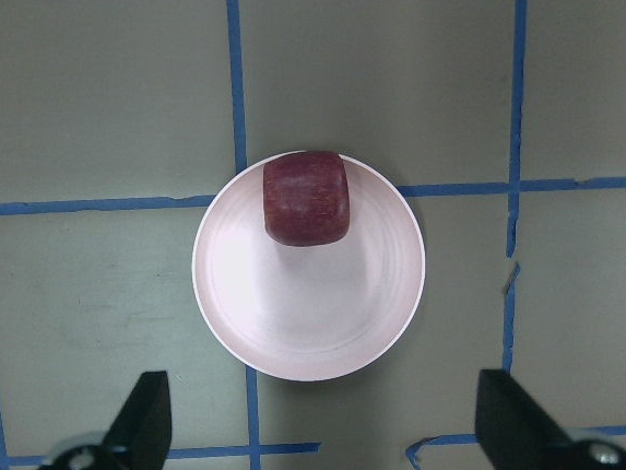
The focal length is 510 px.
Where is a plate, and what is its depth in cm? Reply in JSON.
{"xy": [304, 314], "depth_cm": 46.0}
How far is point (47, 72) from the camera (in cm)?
42.5
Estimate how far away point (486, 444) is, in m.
0.139
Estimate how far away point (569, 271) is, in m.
0.464
